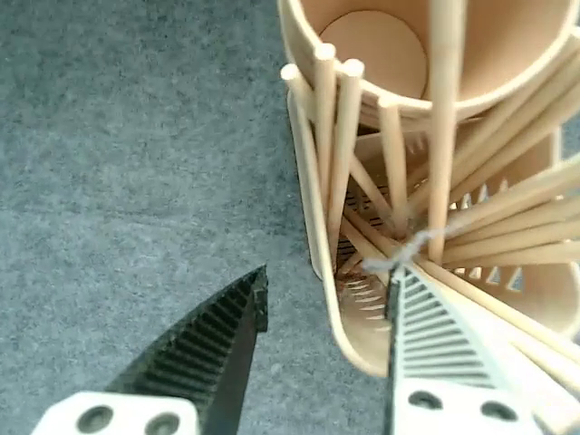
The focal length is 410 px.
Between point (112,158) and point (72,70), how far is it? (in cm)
approx 7 cm
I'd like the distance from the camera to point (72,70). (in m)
0.28 m, roughly.
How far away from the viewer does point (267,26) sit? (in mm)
Somewhere near 279 mm.
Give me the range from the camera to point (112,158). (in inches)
Roughly 11 in from the viewpoint.
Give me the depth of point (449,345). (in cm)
Looks like 9 cm.
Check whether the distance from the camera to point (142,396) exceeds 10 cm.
no
